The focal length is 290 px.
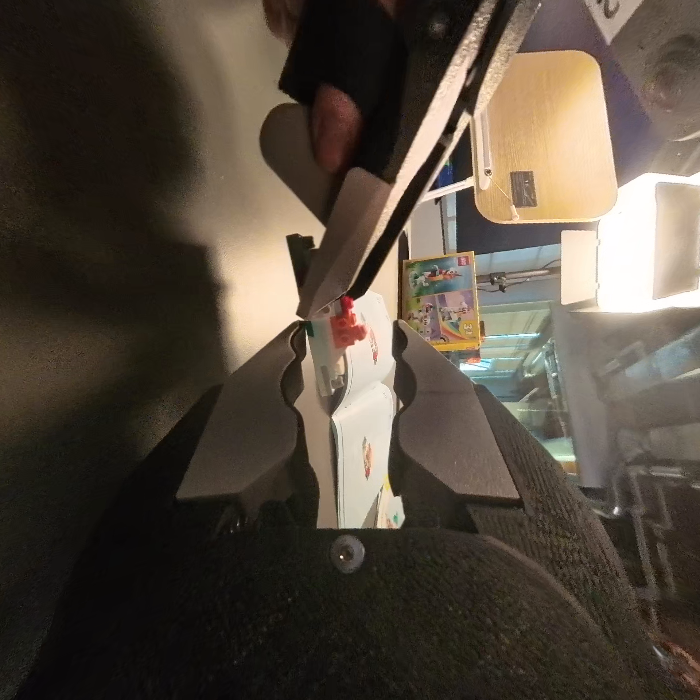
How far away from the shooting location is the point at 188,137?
119mm

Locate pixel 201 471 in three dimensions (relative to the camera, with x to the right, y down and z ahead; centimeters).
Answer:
(-3.4, 2.8, 6.8)

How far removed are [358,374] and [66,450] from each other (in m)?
0.200

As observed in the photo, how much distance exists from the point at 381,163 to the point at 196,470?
10.1cm

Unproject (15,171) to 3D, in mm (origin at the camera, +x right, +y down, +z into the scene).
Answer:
(-81, -43, 71)

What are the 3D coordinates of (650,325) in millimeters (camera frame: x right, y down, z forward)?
(3641, -293, 3553)

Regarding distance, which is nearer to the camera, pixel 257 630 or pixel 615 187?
pixel 257 630

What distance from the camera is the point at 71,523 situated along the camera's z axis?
78 millimetres

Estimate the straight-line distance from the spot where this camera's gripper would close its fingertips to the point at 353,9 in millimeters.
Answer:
108

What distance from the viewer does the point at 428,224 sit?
387.6cm

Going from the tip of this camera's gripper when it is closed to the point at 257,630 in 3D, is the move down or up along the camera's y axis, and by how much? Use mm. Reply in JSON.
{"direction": "down", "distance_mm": 54}

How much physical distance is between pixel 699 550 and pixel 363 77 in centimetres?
516.4

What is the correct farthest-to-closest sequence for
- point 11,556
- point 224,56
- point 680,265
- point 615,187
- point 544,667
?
point 615,187 → point 680,265 → point 224,56 → point 11,556 → point 544,667

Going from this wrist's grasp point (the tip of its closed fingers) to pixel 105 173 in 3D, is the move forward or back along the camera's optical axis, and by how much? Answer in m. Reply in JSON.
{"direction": "back", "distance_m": 0.064}

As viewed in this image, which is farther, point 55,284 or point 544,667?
point 55,284

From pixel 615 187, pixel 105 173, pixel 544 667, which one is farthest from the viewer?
pixel 615 187

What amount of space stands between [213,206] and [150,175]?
29mm

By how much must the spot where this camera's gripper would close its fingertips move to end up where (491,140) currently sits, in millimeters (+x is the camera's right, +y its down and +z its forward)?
(256, -363, 376)

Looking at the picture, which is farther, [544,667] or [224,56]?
[224,56]

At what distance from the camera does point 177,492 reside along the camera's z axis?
0.209 feet

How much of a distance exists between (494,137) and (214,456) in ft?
2.234

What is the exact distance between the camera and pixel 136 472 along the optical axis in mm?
68

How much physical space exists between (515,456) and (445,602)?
3.9cm

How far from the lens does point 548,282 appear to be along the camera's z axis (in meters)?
4.974

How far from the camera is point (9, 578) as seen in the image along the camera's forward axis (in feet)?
0.218

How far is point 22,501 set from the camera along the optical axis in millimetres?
69

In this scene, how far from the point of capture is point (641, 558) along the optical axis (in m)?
3.511
